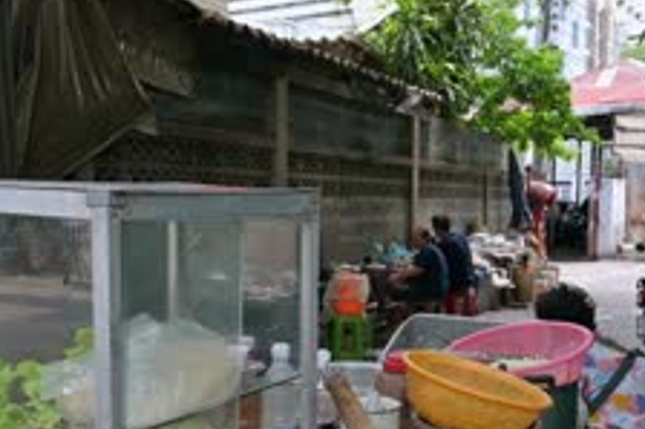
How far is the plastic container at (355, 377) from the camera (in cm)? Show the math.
Endpoints: (327, 368), (378, 368)
Actual size ≈ 19.9 cm
Size in pixels = 378 - 327 = 51 px
Focal length ≈ 910 px
Depth = focal length × actual size / size in pixels = 910 × 19.9 / 51 = 355.1 cm
